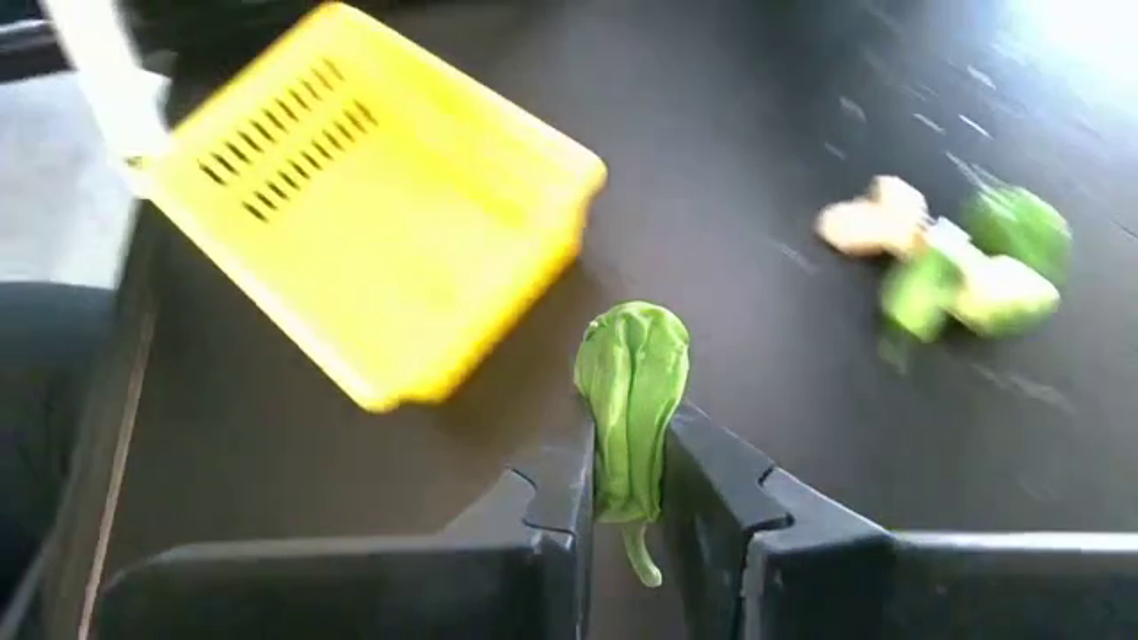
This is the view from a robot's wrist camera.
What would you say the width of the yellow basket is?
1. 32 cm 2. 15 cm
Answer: 2
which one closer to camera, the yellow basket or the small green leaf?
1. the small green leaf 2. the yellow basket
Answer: 1
